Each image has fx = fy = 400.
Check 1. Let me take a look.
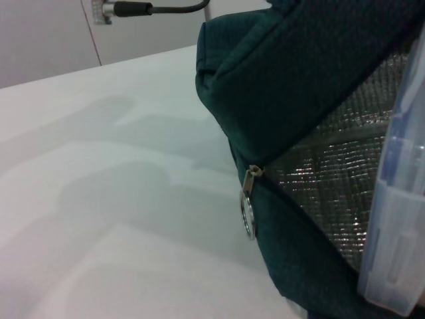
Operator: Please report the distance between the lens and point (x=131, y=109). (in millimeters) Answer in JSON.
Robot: {"result_mm": 503}
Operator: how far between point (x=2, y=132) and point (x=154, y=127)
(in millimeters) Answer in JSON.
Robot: {"result_mm": 181}
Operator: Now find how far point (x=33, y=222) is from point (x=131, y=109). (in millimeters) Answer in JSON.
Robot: {"result_mm": 203}
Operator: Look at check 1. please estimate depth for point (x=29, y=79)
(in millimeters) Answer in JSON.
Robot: {"result_mm": 1253}
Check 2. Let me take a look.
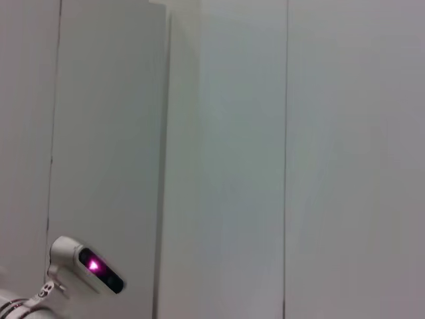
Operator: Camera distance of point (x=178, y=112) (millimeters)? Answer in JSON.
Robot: {"result_mm": 1157}
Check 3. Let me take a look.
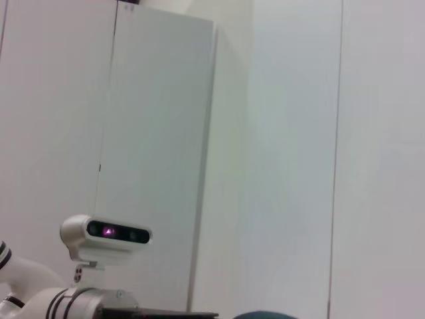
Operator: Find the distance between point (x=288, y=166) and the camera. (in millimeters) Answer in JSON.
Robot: {"result_mm": 812}
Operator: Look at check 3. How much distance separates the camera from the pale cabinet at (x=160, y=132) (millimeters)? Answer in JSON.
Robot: {"result_mm": 1327}
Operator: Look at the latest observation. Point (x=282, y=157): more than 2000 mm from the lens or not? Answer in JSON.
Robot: {"result": false}
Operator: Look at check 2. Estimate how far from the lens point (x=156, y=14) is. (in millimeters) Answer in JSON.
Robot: {"result_mm": 1320}
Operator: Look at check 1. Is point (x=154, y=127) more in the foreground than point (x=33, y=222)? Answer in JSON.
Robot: {"result": false}
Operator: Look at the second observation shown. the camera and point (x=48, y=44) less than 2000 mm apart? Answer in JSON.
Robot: {"result": true}
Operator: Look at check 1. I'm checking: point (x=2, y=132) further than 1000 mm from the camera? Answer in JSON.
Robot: {"result": false}
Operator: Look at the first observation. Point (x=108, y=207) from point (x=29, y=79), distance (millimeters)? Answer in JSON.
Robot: {"result_mm": 1062}
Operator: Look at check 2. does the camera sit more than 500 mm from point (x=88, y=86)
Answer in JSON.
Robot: {"result": true}
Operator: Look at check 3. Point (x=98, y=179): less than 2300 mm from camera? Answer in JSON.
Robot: {"result": true}
